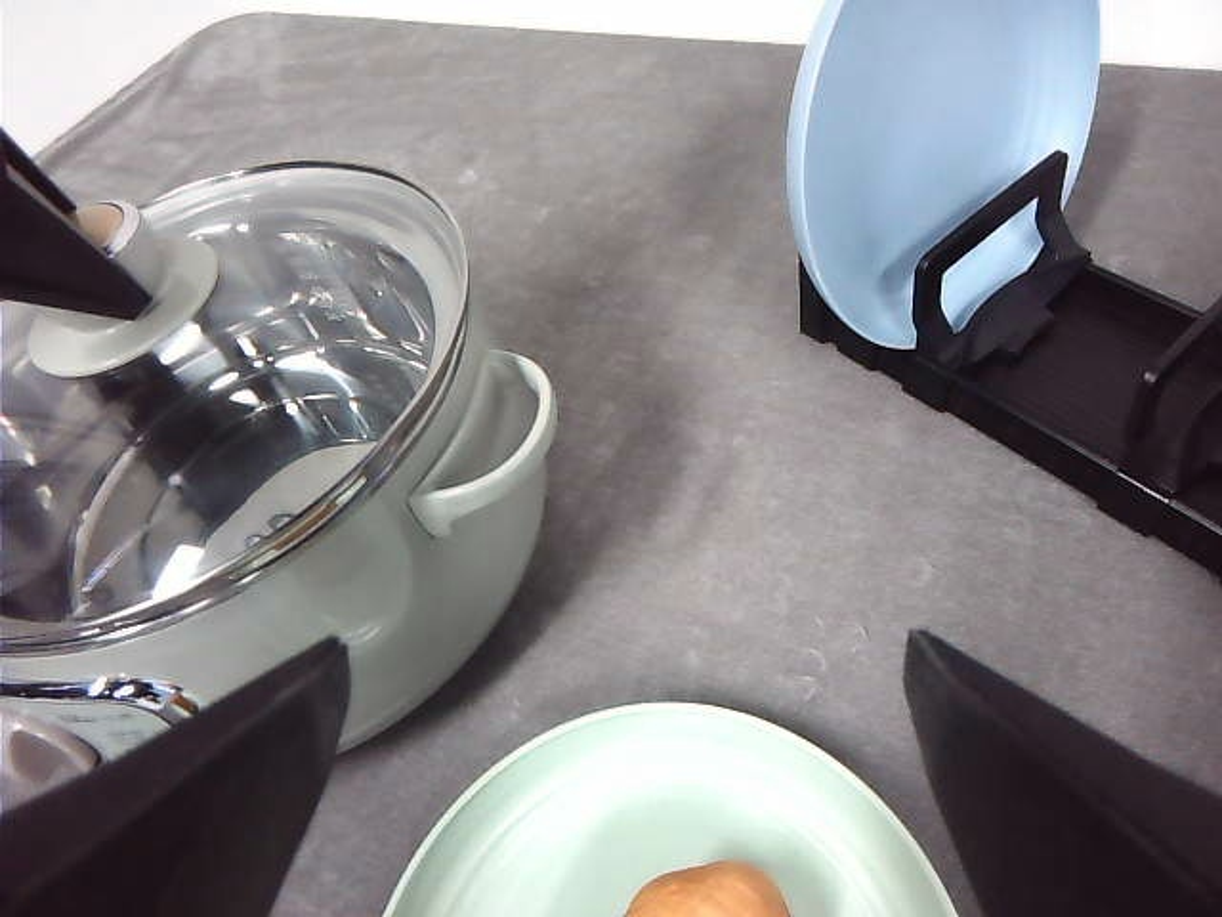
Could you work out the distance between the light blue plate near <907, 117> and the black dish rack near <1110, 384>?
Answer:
Approximately 0.16m.
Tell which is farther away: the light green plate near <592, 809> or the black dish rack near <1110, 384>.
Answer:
The black dish rack.
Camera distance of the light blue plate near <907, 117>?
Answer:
Approximately 0.40m.
